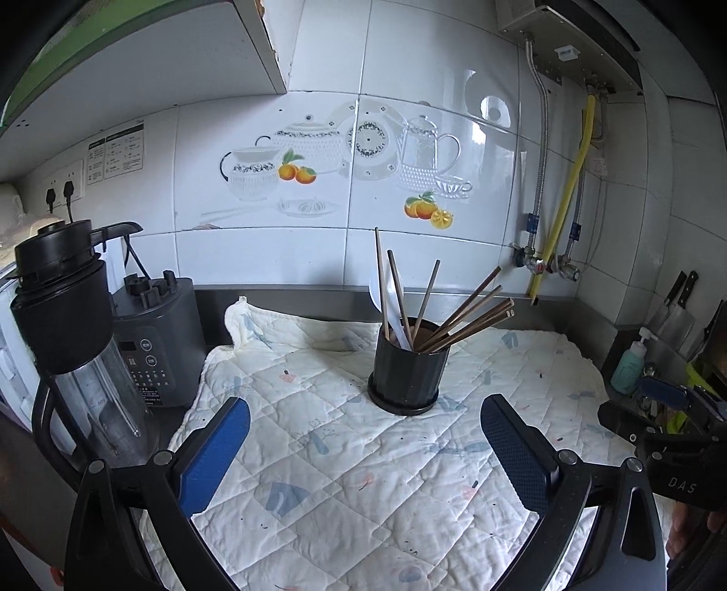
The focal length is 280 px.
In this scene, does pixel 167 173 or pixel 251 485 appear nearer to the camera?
pixel 251 485

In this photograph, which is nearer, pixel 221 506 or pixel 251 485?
pixel 221 506

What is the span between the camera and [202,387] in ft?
1.268

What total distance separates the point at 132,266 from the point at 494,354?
0.798m

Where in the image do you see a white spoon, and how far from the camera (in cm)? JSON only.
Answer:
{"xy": [394, 314], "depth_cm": 42.1}

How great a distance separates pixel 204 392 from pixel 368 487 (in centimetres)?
28.6

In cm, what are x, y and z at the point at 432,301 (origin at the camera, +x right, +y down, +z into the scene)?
(13.6, -2.9, 54.6)

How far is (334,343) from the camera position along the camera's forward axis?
1.737 feet

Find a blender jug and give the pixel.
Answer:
(73, 337)

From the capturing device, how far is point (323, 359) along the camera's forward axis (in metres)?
0.498

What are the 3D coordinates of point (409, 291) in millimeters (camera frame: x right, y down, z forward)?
(88, -47, 538)

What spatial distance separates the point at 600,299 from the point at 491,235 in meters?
0.390

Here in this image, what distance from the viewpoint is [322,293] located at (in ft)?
1.649

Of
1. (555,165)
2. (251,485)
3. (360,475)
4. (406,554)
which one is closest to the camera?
(406,554)

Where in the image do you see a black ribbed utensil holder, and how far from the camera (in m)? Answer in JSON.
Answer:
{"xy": [408, 374], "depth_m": 0.366}

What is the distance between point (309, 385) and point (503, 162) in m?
0.567

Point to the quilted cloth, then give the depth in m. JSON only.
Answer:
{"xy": [346, 459], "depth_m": 0.312}

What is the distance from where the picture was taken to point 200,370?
1.323 feet

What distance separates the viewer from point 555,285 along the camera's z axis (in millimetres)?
611

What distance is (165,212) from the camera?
1.320 feet

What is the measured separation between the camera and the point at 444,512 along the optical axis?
24.8 centimetres
